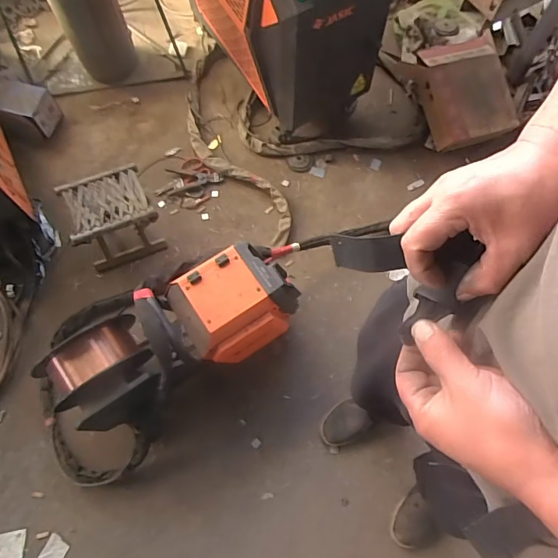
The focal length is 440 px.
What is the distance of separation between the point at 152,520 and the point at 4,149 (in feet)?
3.850

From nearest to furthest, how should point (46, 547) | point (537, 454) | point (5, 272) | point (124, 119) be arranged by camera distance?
1. point (537, 454)
2. point (46, 547)
3. point (5, 272)
4. point (124, 119)

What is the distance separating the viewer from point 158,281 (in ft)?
3.635

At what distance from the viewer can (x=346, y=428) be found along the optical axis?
1.218 metres

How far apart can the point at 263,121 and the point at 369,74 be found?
39.6 cm

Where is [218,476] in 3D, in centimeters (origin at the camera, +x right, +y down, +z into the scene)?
(-16.7, 54.7, 121.2)

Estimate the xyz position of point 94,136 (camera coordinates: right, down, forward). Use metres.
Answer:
(-0.661, -0.510, 1.571)

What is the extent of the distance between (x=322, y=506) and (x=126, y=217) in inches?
38.34

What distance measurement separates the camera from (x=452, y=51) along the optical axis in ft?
5.031

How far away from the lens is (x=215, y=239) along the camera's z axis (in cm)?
145.0

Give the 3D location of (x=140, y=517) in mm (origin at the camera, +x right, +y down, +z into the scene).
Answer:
(-368, 636, 1165)

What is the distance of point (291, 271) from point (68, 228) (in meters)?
0.747

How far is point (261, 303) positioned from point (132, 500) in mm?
662

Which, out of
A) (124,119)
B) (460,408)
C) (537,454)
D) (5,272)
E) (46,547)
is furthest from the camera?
(124,119)

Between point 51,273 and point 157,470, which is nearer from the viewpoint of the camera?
point 157,470

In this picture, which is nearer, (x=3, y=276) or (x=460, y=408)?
(x=460, y=408)

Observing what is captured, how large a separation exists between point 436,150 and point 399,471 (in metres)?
1.090

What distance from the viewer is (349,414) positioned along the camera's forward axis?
1.225 metres

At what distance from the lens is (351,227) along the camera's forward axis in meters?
1.451

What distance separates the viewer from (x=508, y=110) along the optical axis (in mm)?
1536

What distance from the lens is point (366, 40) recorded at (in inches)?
51.85

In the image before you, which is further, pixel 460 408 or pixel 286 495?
pixel 286 495

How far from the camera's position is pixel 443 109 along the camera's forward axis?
1.488 meters
